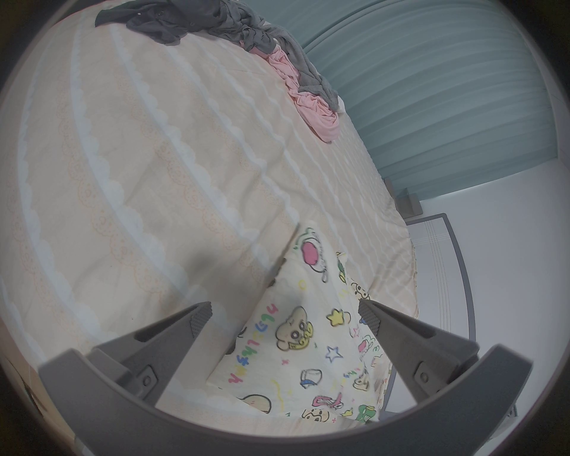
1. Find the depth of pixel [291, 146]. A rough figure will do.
Roughly 26 cm.
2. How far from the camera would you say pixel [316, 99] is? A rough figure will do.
Approximately 31 cm.
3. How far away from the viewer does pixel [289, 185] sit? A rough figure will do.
It's about 23 cm away.
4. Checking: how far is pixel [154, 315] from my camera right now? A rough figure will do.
Close to 8 cm.
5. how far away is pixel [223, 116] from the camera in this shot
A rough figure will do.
Approximately 17 cm.
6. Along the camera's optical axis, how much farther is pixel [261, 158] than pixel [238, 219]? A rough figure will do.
About 4 cm.
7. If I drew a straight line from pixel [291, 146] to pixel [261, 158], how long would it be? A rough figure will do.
I get 9 cm.
